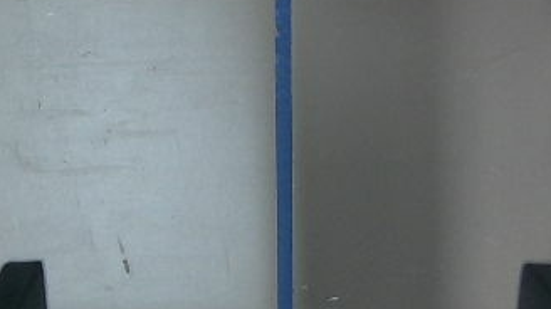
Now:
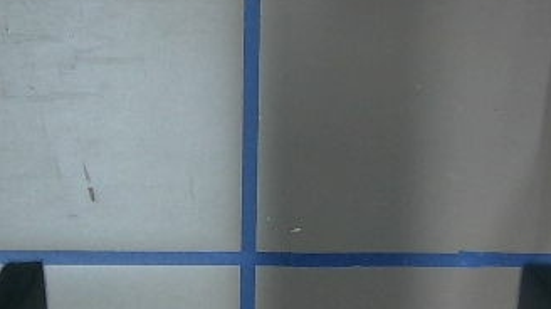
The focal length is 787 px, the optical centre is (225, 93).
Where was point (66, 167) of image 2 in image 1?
[100, 239]
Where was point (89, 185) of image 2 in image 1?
[124, 257]
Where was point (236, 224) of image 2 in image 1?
[271, 293]
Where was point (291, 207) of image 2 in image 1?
[327, 275]
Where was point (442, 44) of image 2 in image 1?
[477, 110]
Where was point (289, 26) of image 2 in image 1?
[321, 95]
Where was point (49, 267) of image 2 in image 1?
out of view
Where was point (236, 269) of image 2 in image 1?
out of view
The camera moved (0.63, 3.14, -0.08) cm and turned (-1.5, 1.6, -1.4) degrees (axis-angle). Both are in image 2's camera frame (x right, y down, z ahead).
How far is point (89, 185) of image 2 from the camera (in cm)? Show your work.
Same point in image 1: (124, 257)
Lens distortion: small
Corrected for the turn = (124, 257) rotated by (1.5, -1.6, 1.4) degrees = (98, 233)
Shift in y = 233 - 185 = 48 px
Pixels from centre = 233 - 93 = 140 px
Depth = (focal length × move down - pixels from centre × move ahead) / shift = (787 × 3.14 - 140 × (-0.08)) / 48 = (2471.18 - (-11.2)) / 48 = 2482.38 / 48 = 51.7 cm
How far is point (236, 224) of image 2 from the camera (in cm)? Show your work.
Same point in image 1: (271, 293)
Lens distortion: small
Corrected for the turn = (271, 293) rotated by (1.5, -1.6, 1.4) degrees = (244, 272)
Shift in y = 272 - 224 = 48 px
Pixels from centre = 272 - 93 = 179 px
Depth = (focal length × move down - pixels from centre × move ahead) / shift = (787 × 3.14 - 179 × (-0.08)) / 48 = (2471.18 - (-14.32)) / 48 = 2485.5 / 48 = 51.8 cm
